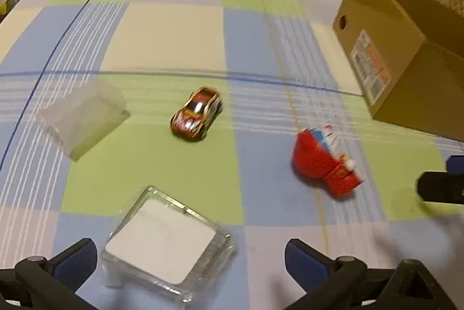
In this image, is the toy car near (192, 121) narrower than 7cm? yes
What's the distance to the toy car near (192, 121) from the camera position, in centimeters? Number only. 26.3
